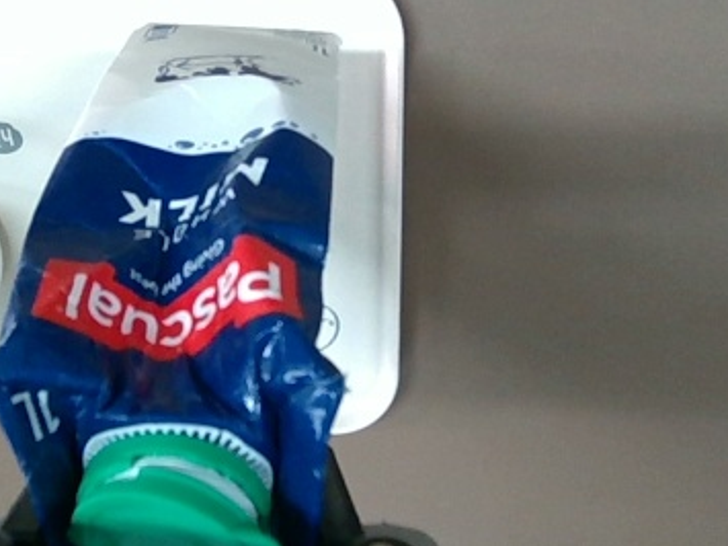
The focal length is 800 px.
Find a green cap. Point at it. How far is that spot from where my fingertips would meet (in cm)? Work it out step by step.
Where the fingertips would meet: at (198, 489), depth ≈ 16.4 cm
Green cap: at (179, 516), depth ≈ 11.6 cm
Ahead = object depth - fingertip depth = 11.6 - 16.4 = -4.8 cm
Right of the fingertips ≈ 0.0 cm
Down from the fingertips ≈ -1.3 cm
Straight-line distance = √(ahead² + right² + down²) = √((-4.8)² + 0.0² + (-1.3)²) = 5.0 cm
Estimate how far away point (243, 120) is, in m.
0.180
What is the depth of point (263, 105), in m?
0.185
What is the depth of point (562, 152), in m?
0.334
